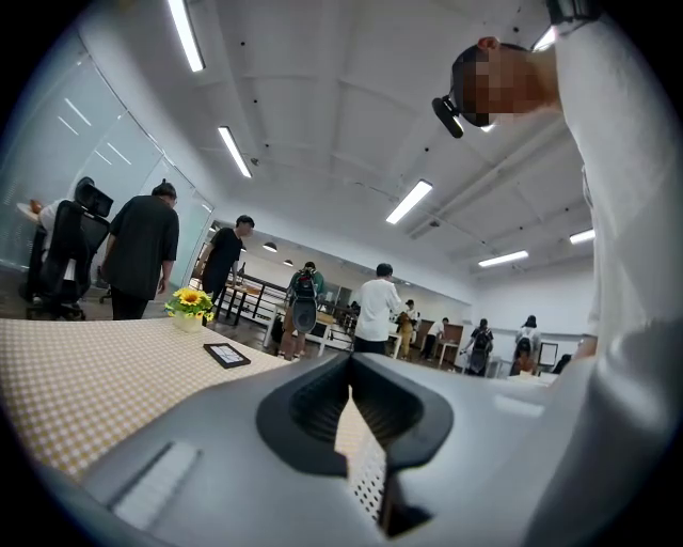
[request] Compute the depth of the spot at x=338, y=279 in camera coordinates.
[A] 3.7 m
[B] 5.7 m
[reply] B
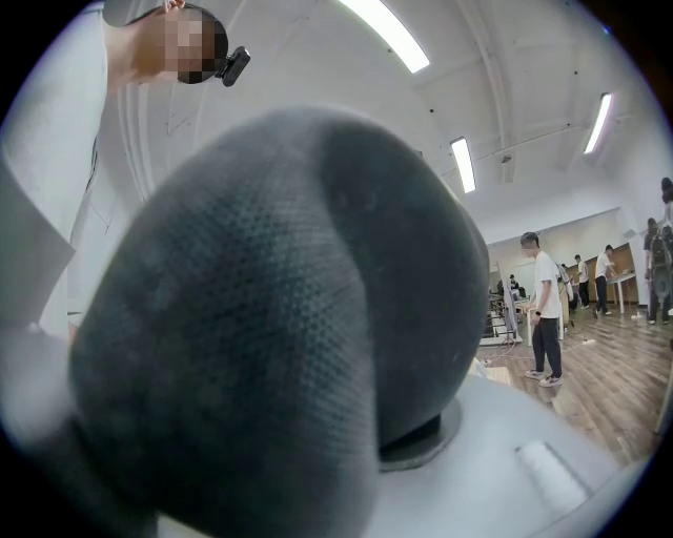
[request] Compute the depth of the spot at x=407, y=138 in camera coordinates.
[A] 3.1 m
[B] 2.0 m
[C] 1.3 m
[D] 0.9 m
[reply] B
